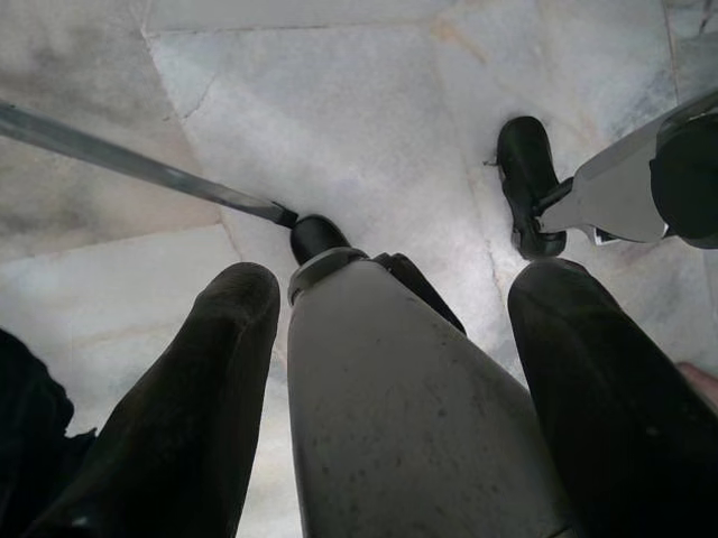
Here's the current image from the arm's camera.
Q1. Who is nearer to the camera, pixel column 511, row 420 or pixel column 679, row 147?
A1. Pixel column 511, row 420.

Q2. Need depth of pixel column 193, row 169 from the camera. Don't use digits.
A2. Twenty-two inches.

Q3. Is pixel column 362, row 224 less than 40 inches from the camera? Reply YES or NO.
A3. YES.

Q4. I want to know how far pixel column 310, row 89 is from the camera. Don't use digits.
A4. Twenty-one inches.

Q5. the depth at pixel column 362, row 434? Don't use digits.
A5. Four inches.

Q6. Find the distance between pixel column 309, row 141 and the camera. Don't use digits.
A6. Twenty-two inches.

